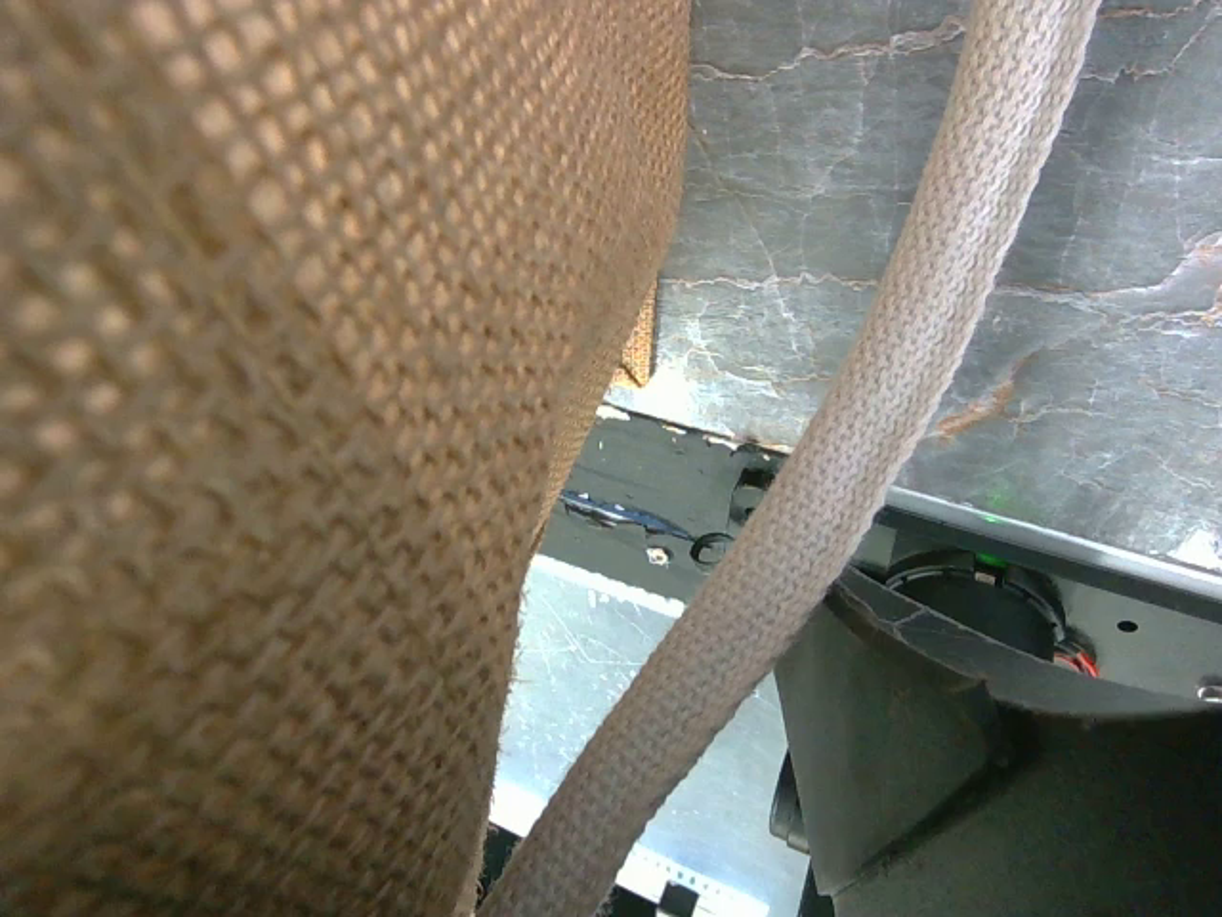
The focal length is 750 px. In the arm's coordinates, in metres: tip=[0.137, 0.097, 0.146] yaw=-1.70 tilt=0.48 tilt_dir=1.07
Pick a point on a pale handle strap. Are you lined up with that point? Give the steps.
Pale handle strap: pixel (1016, 77)
Going straight down, the gripper lands at: (788, 260)
Error right in the image ≈ 0.047 m
Error up in the image ≈ 0.086 m
Image right, in the arm's axes = (cos(yaw), sin(yaw)) = (cos(-1.70), sin(-1.70)) = (-0.129, -0.992)
Image up, in the arm's axes = (-sin(yaw), cos(yaw)) = (0.992, -0.129)
Move = error right * image right + error up * image up = 0.047 * (-0.129, -0.992) + 0.086 * (0.992, -0.129) = (0.079, -0.058) m
New position = tip + move = (0.137, 0.097) + (0.079, -0.058) = (0.216, 0.039) m
Distance to move = sqrt(0.079^2 + (-0.058)^2) = 0.098 m
Lined up (within 0.02 m)? 0.098 >= 0.02, so no
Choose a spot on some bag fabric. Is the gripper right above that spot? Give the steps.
Bag fabric: pixel (333, 247)
Going straight down, the gripper lands at: (788, 260)
Error right in the image ≈ 0.003 m
Error up in the image ≈ 0.086 m
Image right, in the arm's axes = (cos(yaw), sin(yaw)) = (cos(-1.70), sin(-1.70)) = (-0.129, -0.992)
Image up, in the arm's axes = (-sin(yaw), cos(yaw)) = (0.992, -0.129)
Move = error right * image right + error up * image up = 0.003 * (-0.129, -0.992) + 0.086 * (0.992, -0.129) = (0.085, -0.014) m
New position = tip + move = (0.137, 0.097) + (0.085, -0.014) = (0.222, 0.083) m
Distance to move = sqrt(0.085^2 + (-0.014)^2) = 0.086 m
Lined up (within 0.02 m)? 0.086 >= 0.02, so no
